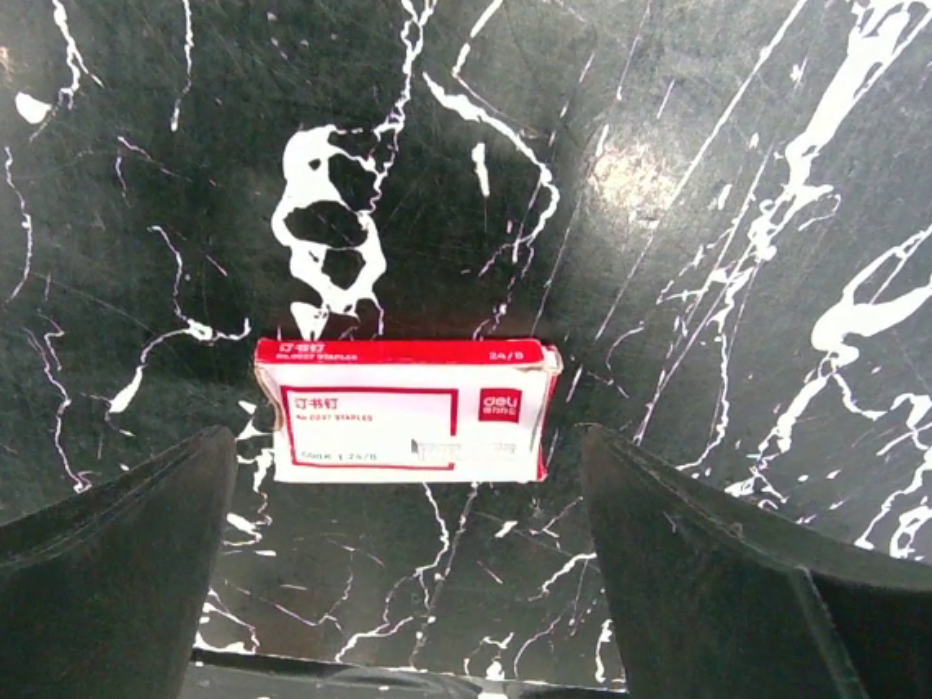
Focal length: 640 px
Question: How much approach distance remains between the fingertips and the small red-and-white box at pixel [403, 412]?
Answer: 0.010 meters

